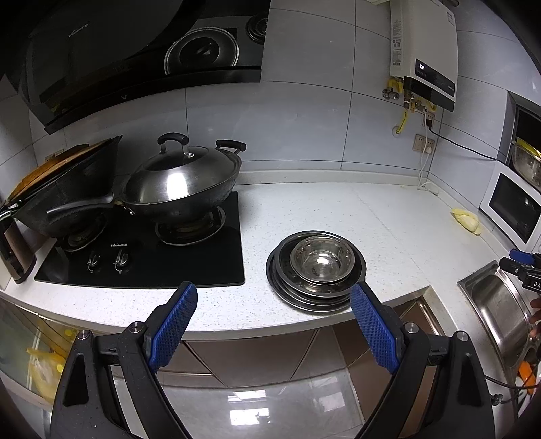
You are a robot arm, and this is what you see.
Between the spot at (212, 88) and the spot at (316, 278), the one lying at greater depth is the spot at (212, 88).
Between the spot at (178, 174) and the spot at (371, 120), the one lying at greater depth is the spot at (371, 120).
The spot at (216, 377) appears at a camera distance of 578 millimetres.
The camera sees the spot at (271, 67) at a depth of 526 millimetres.
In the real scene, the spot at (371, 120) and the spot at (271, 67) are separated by 439 millimetres, point to point.
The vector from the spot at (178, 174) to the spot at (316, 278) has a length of 344 millimetres.
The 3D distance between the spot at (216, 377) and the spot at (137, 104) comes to 989 millimetres.
